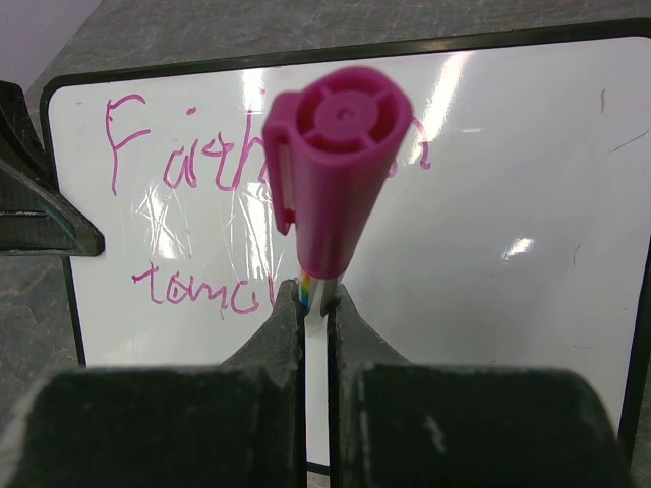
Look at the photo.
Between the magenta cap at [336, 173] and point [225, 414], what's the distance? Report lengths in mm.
31

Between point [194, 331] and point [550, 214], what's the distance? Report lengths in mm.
184

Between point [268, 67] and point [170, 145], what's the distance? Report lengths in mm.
65

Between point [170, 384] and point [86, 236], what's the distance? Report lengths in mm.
225

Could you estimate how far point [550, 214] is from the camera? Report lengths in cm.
15

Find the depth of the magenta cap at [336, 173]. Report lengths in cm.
5

